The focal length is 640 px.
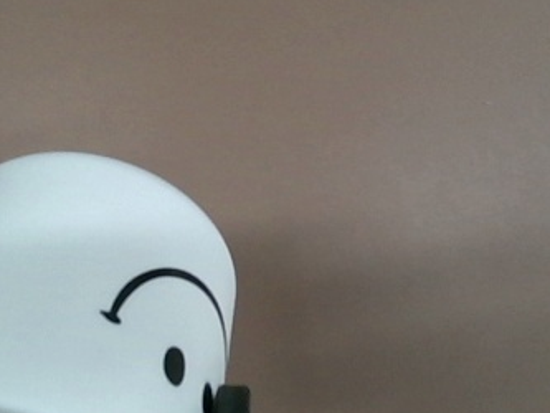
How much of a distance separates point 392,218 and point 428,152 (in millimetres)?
61

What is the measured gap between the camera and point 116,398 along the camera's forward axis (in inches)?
4.72

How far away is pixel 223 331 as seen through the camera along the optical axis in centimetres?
16.7

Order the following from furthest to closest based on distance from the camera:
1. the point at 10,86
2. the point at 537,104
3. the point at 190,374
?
the point at 537,104, the point at 10,86, the point at 190,374

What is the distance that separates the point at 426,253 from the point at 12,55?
0.339m

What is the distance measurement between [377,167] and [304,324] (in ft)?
0.432

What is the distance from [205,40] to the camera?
479 millimetres

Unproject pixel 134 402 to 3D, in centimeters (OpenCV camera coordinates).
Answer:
(-2.7, 3.8, 12.2)

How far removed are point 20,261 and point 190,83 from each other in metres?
0.354

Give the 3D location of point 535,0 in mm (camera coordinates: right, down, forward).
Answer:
(217, -172, 543)

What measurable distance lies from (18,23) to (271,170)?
212mm

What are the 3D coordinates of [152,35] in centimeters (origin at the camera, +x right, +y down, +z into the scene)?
(-9.1, -12.7, 47.1)

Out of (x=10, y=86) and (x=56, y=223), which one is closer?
(x=56, y=223)

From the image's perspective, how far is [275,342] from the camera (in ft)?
1.515

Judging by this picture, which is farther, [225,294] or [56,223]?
[225,294]

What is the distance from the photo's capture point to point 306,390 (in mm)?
462

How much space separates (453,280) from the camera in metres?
0.497

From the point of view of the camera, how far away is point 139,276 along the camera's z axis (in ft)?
0.470

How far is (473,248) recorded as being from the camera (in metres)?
0.504

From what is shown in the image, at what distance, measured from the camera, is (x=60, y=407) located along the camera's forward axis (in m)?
0.113

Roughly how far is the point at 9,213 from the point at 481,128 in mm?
440

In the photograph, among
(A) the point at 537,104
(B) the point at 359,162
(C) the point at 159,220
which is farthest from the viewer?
(A) the point at 537,104

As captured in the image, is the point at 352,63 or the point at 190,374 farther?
the point at 352,63
